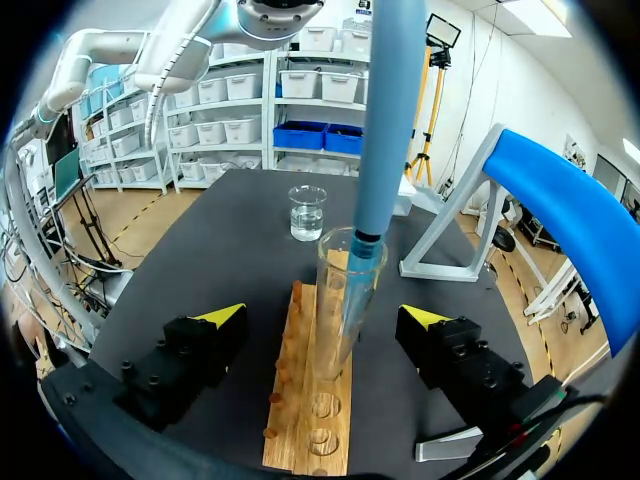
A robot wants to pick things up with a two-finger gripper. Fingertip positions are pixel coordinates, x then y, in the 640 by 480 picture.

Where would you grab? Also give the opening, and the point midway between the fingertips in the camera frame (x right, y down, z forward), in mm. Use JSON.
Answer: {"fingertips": [[283, 207], [330, 209]], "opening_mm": 83, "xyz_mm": [-31, -44, 366]}

